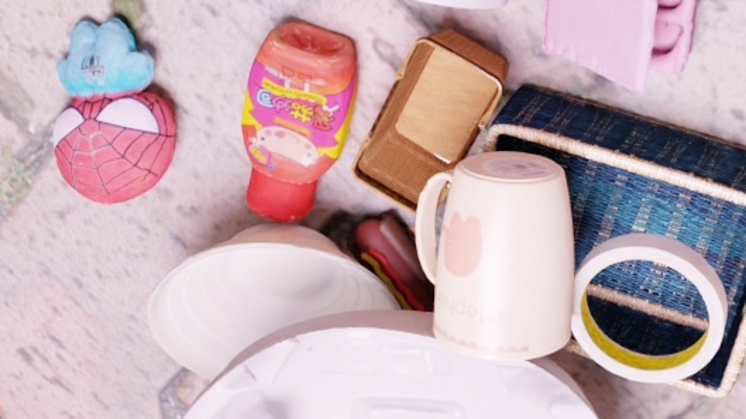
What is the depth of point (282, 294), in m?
0.878
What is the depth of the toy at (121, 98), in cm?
91.0
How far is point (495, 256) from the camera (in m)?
0.724
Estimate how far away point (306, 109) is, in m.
0.849
